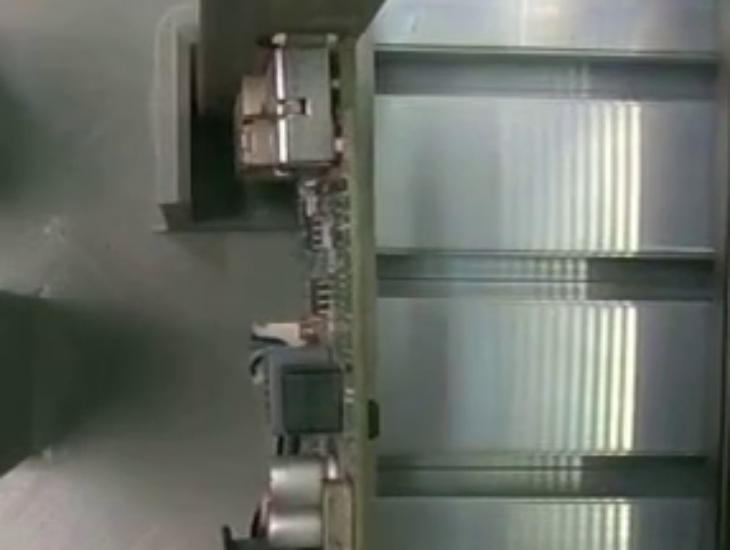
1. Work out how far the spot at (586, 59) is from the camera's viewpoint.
About 8 inches
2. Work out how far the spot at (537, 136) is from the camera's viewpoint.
About 8 inches
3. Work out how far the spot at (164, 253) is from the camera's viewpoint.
About 7 inches
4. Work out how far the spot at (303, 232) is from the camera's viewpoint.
About 7 inches
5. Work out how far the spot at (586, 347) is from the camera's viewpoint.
About 8 inches
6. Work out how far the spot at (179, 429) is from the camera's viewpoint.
About 7 inches
